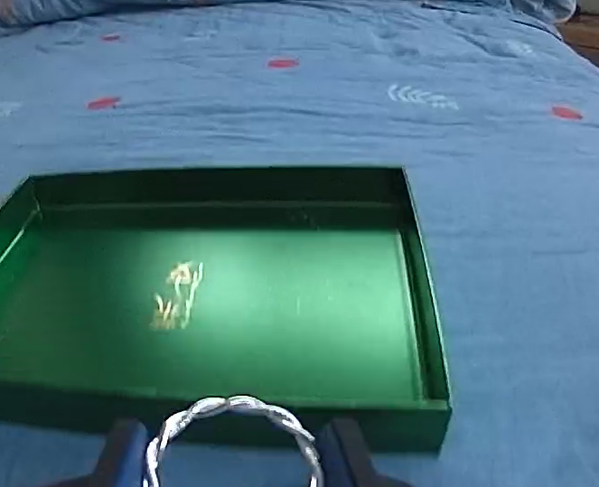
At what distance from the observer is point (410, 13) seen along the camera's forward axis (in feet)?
3.488

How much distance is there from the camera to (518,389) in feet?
0.870

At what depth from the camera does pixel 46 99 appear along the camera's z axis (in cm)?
69.5

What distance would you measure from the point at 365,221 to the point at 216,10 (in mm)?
955

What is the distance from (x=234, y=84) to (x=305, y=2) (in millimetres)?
600

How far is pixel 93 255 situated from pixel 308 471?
0.739 ft

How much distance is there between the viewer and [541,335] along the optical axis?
0.973 feet

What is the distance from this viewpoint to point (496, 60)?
0.798 metres

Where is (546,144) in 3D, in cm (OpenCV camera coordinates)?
(25.4, -10.4, 52.4)

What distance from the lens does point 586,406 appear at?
0.825 ft

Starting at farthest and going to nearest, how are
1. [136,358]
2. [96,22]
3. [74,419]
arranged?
[96,22] > [136,358] > [74,419]

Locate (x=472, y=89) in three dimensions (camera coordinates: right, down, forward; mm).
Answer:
(221, -196, 664)

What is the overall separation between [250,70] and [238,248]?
0.439 metres

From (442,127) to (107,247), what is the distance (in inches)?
14.02

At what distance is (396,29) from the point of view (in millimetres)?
933

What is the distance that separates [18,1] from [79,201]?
1.122m

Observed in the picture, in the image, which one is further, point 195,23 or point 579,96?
point 195,23

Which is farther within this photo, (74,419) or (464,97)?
(464,97)

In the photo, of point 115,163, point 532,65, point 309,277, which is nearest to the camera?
point 309,277

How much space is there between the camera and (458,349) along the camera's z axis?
0.957 ft

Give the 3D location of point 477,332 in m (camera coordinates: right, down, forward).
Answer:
(0.102, 0.049, 0.302)

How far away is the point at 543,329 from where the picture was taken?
0.301 metres

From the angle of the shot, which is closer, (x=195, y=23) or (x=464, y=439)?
(x=464, y=439)
